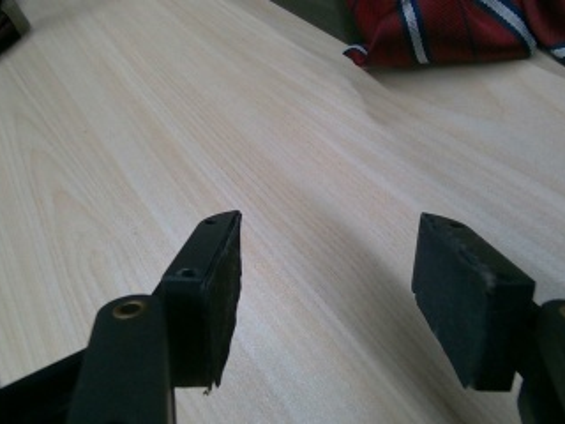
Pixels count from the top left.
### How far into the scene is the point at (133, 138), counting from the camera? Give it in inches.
The point at (133, 138) sits about 8.2 in away.

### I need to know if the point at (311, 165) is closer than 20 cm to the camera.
Yes

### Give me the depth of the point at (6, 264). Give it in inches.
Depth: 8.1 in.

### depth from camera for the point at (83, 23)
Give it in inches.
10.5 in, roughly.

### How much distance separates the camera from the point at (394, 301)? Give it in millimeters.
134 mm or so.

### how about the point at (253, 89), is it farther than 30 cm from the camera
No

